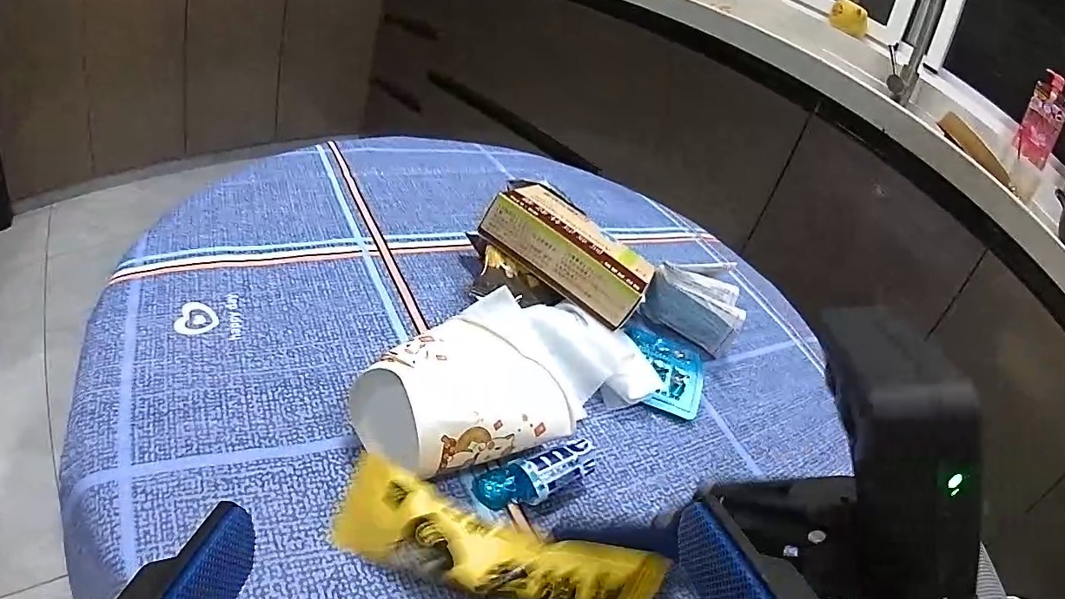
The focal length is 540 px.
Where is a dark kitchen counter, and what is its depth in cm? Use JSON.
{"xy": [658, 5], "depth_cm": 74.5}
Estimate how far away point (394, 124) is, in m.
1.551
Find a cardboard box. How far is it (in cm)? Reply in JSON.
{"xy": [563, 257], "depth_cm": 31.2}
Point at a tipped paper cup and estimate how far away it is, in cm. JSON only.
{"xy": [459, 404], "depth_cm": 21.4}
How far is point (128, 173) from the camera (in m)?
1.320
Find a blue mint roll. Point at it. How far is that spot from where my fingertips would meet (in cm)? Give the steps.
Where the fingertips would meet: at (476, 500), depth: about 13.1 cm
Blue mint roll: at (537, 474), depth: about 23.0 cm
Forward = object depth - fingertip depth = 23.0 - 13.1 = 9.9 cm
Right of the fingertips: about 2.6 cm
Down from the fingertips: about 1.5 cm
Straight-line distance = sqrt(forward^2 + right^2 + down^2) = sqrt(9.9^2 + 2.6^2 + 1.5^2) = 10.3 cm
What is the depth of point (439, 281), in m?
0.347
